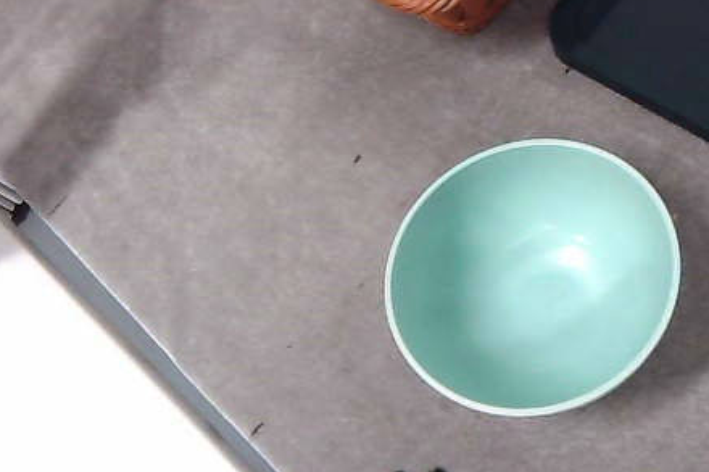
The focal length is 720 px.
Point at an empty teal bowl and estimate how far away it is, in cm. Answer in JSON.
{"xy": [535, 276], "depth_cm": 34.4}
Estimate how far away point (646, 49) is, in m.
0.365
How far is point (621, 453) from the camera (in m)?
0.312
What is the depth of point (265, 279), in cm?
40.1
